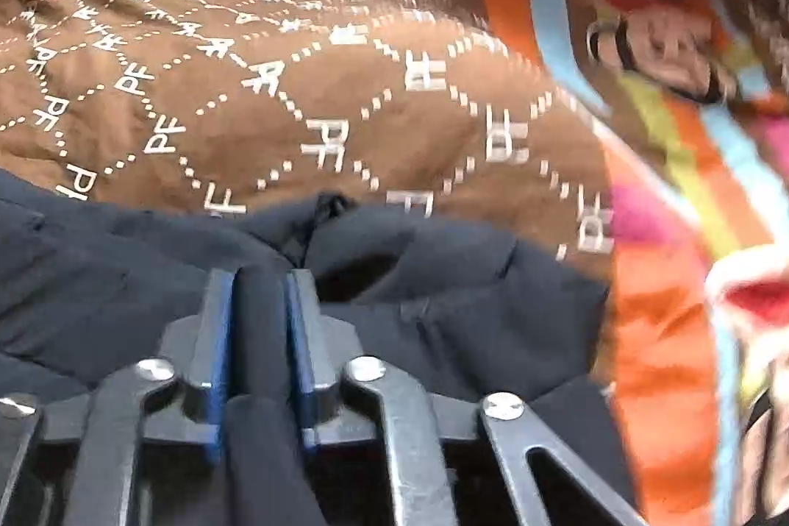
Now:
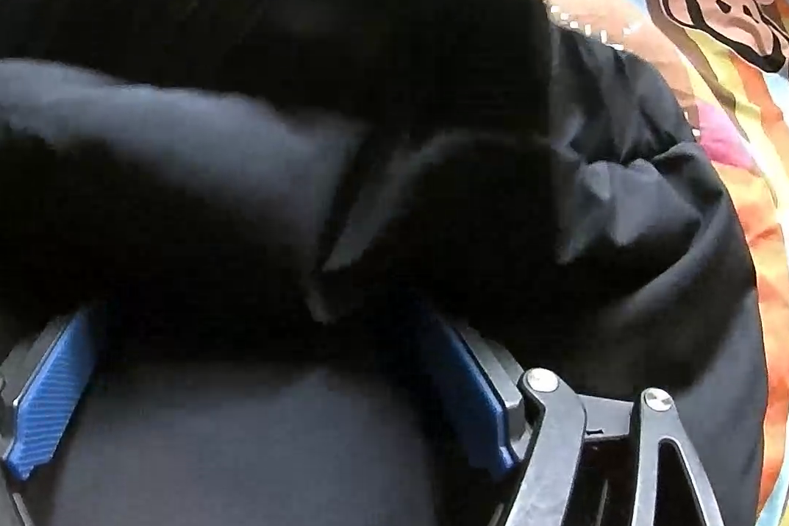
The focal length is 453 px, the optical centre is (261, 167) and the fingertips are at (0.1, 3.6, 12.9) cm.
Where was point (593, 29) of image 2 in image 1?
[495, 109]
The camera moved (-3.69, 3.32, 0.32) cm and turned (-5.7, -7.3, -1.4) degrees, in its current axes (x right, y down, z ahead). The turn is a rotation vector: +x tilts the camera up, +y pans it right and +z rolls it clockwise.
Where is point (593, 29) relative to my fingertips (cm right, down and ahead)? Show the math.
Same point in image 1: (495, 109)
Lens distortion: too large to triangulate
Estimated depth ≈ 21.3 cm
Right of the camera ≈ 20.4 cm
Down from the camera ≈ -8.5 cm
Offset = (right, down, depth) − fingertips = (20.4, -8.5, 21.3) − (0.1, 3.6, 12.9) = (20.3, -12.1, 8.4) cm
Would the fingertips close on that exact spot? no
